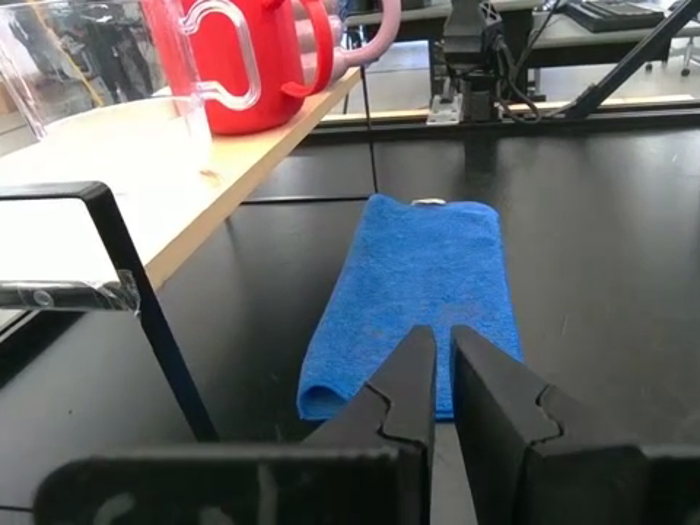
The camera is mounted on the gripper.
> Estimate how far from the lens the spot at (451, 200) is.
About 52.5 centimetres.
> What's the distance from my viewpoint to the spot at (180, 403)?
About 19.8 centimetres.
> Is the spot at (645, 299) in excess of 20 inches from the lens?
No.
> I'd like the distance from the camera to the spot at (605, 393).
About 26.6 centimetres.
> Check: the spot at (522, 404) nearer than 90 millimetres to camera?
Yes.
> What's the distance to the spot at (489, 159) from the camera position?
About 61.0 centimetres.
